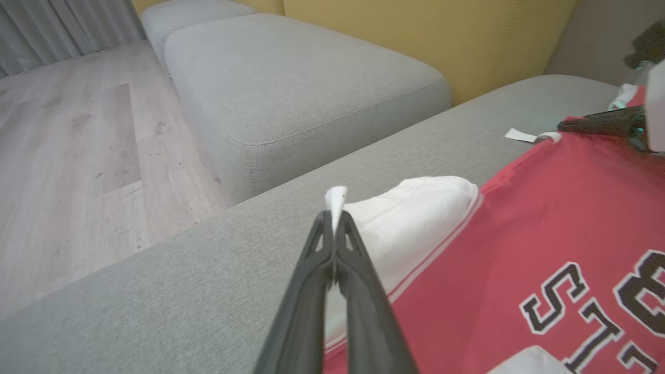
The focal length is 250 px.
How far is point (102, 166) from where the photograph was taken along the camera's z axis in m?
0.984

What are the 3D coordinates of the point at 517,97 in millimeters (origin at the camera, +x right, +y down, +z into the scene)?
(320, -173, 427)

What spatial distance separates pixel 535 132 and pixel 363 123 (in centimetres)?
27.9

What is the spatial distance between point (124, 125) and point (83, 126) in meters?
0.260

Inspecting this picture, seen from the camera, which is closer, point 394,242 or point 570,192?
point 394,242

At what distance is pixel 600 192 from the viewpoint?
0.236m

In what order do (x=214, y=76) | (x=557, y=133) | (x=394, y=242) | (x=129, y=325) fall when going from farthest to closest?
(x=214, y=76)
(x=557, y=133)
(x=129, y=325)
(x=394, y=242)

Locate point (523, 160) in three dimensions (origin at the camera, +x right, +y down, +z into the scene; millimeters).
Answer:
(203, -39, 263)

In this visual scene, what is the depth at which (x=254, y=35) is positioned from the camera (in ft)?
2.714

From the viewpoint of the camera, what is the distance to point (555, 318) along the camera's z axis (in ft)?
0.549

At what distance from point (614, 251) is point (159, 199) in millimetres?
1032

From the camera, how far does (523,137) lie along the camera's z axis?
32.3 cm

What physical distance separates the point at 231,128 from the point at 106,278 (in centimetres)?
31.6

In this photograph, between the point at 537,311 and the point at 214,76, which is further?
the point at 214,76

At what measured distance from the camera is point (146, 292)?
21.7 centimetres

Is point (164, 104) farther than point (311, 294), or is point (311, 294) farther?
point (164, 104)

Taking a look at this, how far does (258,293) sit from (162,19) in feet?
5.832

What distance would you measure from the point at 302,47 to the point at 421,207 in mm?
719

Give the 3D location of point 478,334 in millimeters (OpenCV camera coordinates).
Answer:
(97, 91, 164)

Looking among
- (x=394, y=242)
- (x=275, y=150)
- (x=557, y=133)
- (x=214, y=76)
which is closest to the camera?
(x=394, y=242)

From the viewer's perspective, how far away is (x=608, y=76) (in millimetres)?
608

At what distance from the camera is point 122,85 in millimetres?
1609

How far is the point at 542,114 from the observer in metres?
0.372
